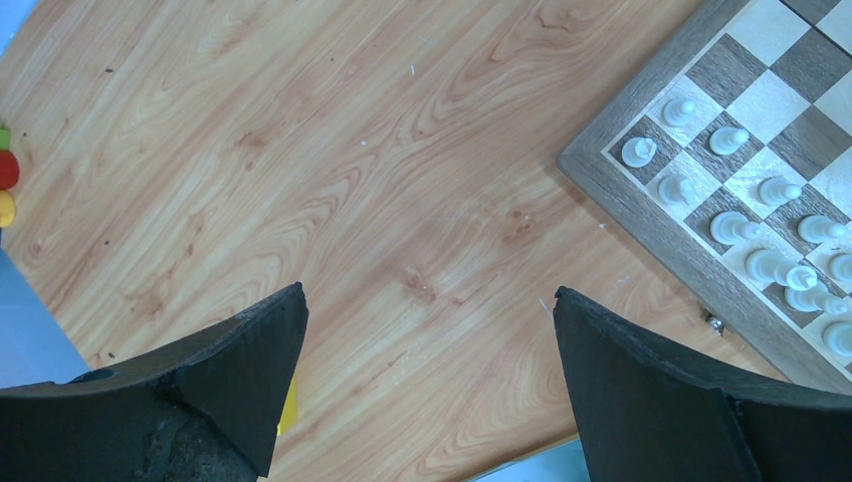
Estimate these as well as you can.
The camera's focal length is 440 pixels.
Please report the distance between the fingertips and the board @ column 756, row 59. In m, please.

Roughly 0.239 m

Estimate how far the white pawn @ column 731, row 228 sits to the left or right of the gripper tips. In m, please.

Right by 0.171 m

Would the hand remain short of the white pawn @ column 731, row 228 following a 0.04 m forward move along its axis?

Yep

